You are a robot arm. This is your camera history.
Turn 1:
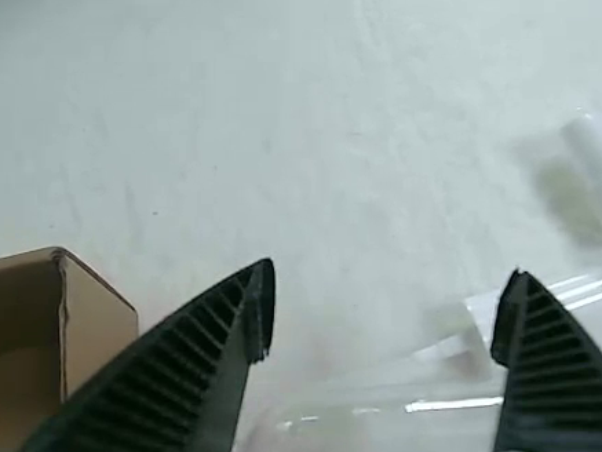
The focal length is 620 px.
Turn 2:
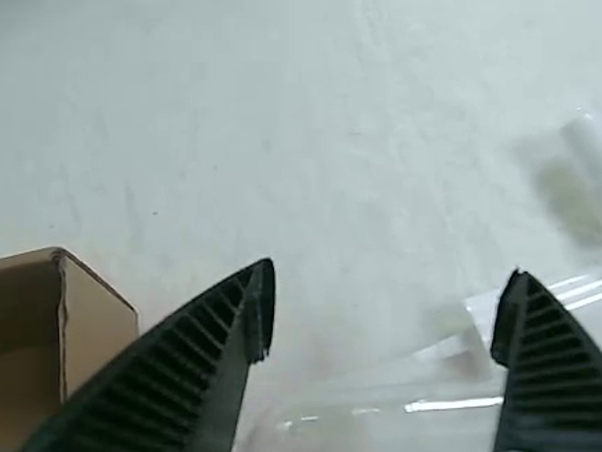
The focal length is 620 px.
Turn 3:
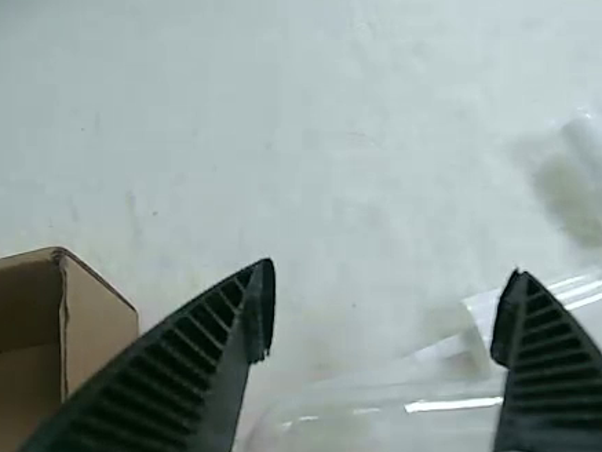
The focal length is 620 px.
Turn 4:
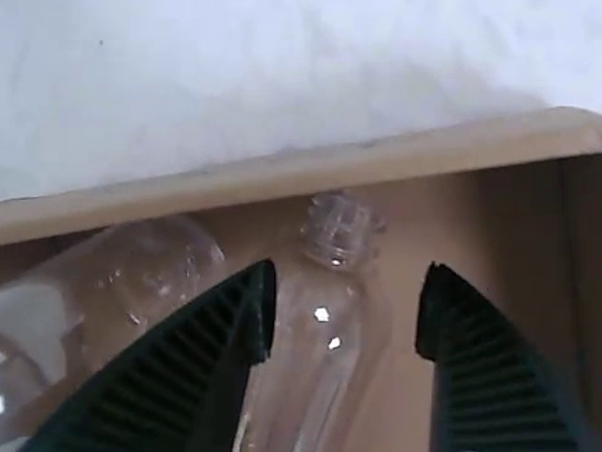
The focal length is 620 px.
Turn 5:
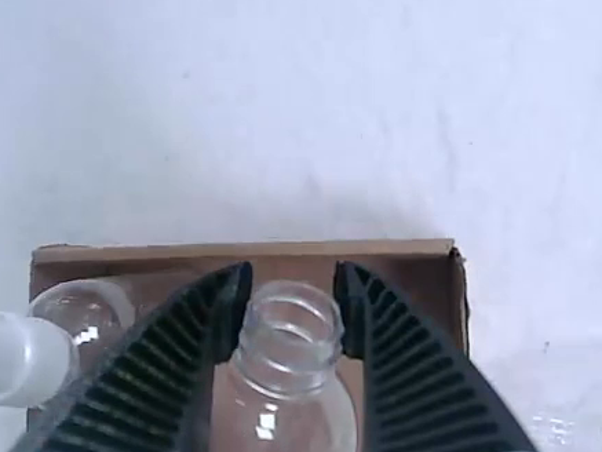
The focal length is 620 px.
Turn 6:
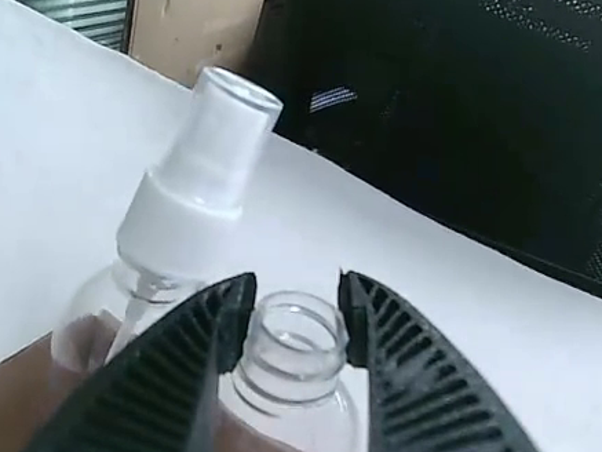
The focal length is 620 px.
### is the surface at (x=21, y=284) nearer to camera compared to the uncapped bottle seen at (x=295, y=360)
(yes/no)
no

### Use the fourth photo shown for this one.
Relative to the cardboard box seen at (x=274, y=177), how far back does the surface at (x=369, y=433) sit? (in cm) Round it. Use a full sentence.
Depth-wise, the surface at (x=369, y=433) exceeds the cardboard box seen at (x=274, y=177) by 7 cm.

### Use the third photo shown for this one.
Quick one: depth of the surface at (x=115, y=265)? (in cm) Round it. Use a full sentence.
The surface at (x=115, y=265) sits 24 cm from the camera.

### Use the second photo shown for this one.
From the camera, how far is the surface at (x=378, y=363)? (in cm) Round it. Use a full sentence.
The camera's distance to the surface at (x=378, y=363) comes out to 20 cm.

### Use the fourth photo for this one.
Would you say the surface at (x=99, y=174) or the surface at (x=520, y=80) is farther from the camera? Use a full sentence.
Comparing how far the surface at (x=99, y=174) and the surface at (x=520, y=80) are from the camera, the farther is the surface at (x=99, y=174).

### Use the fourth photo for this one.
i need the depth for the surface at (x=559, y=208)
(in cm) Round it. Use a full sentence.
Measured from the camera, the surface at (x=559, y=208) is 16 cm away.

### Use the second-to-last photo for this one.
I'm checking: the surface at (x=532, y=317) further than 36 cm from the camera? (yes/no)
no

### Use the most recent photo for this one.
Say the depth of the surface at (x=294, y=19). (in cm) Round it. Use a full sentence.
Along the camera's viewing axis, the surface at (x=294, y=19) is 53 cm out.

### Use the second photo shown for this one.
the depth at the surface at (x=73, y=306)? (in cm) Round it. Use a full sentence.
The distance between the lens and the surface at (x=73, y=306) is 17 cm.

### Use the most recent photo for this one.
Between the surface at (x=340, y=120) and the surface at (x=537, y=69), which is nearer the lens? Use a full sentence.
Between the surface at (x=537, y=69) and the surface at (x=340, y=120), the one more in the foreground is the surface at (x=537, y=69).

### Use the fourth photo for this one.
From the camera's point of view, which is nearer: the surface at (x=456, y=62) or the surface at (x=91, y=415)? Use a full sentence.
Looking at the surface at (x=456, y=62) and the surface at (x=91, y=415), what sits nearer the lens is the surface at (x=91, y=415).

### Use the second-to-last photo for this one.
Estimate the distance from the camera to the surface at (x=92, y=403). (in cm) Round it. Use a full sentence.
The camera sees the surface at (x=92, y=403) at a depth of 9 cm.

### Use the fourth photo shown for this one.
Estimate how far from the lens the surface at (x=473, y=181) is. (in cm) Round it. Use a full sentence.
The photo places the surface at (x=473, y=181) at a depth of 16 cm.

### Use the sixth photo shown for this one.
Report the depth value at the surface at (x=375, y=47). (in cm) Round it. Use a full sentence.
The estimated depth of the surface at (x=375, y=47) from the camera is 50 cm.

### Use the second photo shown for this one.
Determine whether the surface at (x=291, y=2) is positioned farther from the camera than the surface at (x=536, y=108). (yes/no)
yes

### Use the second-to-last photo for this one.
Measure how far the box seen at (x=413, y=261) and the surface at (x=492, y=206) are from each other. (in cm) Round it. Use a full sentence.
The direct distance between the box seen at (x=413, y=261) and the surface at (x=492, y=206) works out to 4 cm.

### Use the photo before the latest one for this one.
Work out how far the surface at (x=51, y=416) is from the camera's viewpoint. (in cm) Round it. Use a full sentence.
The distance from the camera to the surface at (x=51, y=416) is 9 cm.

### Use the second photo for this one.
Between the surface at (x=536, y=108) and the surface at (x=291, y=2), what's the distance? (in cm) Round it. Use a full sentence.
The segment joining the surface at (x=536, y=108) and the surface at (x=291, y=2) has a length of 12 cm.

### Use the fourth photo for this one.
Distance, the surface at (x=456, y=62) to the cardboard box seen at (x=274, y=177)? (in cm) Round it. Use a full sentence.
The cardboard box seen at (x=274, y=177) lies at a distance from the surface at (x=456, y=62) of about 7 cm.

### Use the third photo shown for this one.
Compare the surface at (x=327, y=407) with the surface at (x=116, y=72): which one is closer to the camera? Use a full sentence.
Of the surface at (x=327, y=407) and the surface at (x=116, y=72), the camera is closer to the surface at (x=327, y=407).

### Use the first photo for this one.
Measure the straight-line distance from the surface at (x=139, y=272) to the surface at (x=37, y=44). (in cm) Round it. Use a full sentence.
The distance from the surface at (x=139, y=272) to the surface at (x=37, y=44) is 15 cm.

